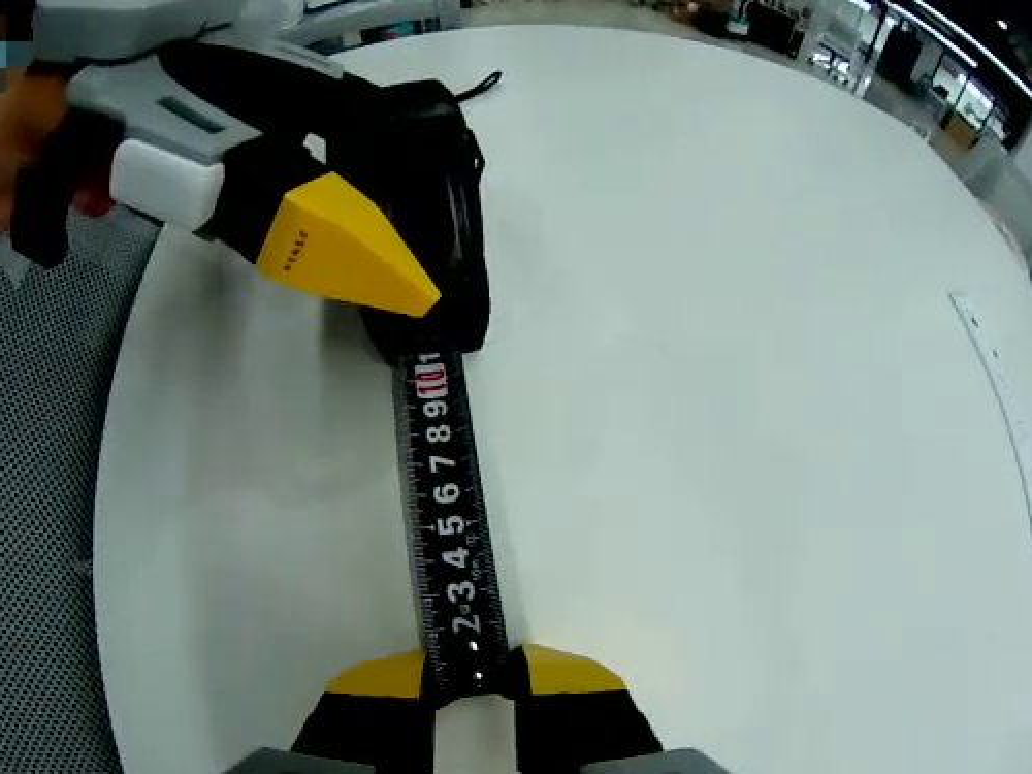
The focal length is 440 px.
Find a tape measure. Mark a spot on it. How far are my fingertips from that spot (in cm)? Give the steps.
Where the fingertips would meet: at (491, 643), depth: about 12.5 cm
Tape measure: at (453, 558), depth: about 12.1 cm
Forward = object depth - fingertip depth = 12.1 - 12.5 = -0.4 cm
Right of the fingertips: about -1.1 cm
Down from the fingertips: about -2.9 cm
Total distance = sqrt(forward^2 + right^2 + down^2) = sqrt((-0.4)^2 + (-1.1)^2 + (-2.9)^2) = 3.1 cm
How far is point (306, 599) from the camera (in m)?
0.133
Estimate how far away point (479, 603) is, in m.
0.116
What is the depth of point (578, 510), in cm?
14.0
